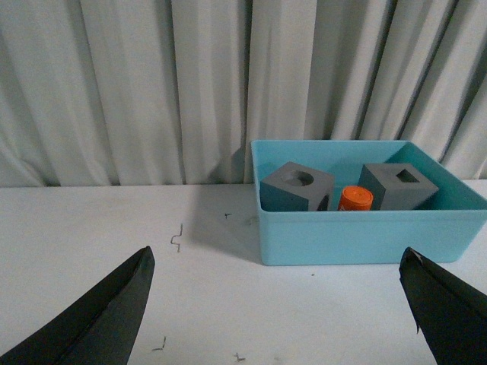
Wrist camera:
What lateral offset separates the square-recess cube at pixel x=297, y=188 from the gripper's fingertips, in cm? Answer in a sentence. Centering the tool tip on the square-recess cube at pixel x=297, y=188 calls for a sideways translation of 7.4 cm right.
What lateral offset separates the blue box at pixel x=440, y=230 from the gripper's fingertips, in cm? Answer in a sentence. Centering the tool tip on the blue box at pixel x=440, y=230 calls for a sideways translation of 25.9 cm right.
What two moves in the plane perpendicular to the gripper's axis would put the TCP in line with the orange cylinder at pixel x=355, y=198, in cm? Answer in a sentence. The alignment correction needed for the orange cylinder at pixel x=355, y=198 in the tool frame is 15.8 cm right and 17.0 cm down.
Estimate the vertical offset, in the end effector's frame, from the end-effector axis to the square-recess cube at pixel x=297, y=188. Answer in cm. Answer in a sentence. The gripper's vertical error to the square-recess cube at pixel x=297, y=188, expressed in its own frame, is 16.5 cm down.
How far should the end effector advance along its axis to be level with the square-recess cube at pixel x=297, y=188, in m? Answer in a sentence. The forward distance from the fingertips along the approach axis to the square-recess cube at pixel x=297, y=188 is 0.325 m.
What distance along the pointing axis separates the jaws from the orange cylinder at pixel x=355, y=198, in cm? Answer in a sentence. Only counting the approach direction, the orange cylinder at pixel x=355, y=198 is forward of the fingertip plane by 30.4 cm.
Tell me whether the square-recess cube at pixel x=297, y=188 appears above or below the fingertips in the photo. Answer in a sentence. The square-recess cube at pixel x=297, y=188 appears above the fingertips in the photo.
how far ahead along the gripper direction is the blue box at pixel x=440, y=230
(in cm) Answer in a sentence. Projected onto the approach axis, the distance from the fingertips to the blue box at pixel x=440, y=230 comes to 24.7 cm.
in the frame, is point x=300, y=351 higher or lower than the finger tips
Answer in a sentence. In the frame, point x=300, y=351 appears lower than the finger tips.
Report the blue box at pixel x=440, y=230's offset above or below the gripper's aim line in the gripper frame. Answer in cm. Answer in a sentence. The up/down move of the end effector in its own frame that lines it up with the blue box at pixel x=440, y=230 is 18.6 cm down.
